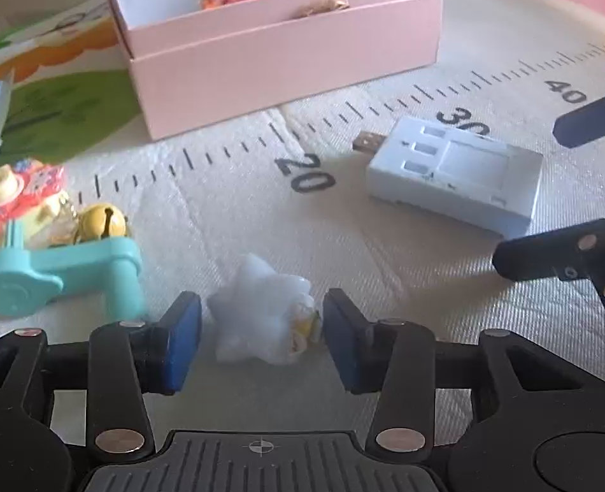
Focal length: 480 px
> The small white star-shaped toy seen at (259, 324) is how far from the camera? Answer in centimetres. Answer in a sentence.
The small white star-shaped toy seen at (259, 324) has a depth from the camera of 14.4 centimetres.
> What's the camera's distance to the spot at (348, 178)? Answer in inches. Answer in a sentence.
The camera is separated from the spot at (348, 178) by 8.9 inches.
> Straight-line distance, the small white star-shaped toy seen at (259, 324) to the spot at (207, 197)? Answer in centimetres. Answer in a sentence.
The small white star-shaped toy seen at (259, 324) and the spot at (207, 197) sit about 9.5 centimetres from each other.
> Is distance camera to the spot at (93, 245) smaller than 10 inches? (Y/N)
Y
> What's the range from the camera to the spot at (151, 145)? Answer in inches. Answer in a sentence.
In this image, the depth of the spot at (151, 145) is roughly 9.9 inches.
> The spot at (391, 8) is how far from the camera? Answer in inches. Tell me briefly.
The spot at (391, 8) is at a depth of 10.1 inches.
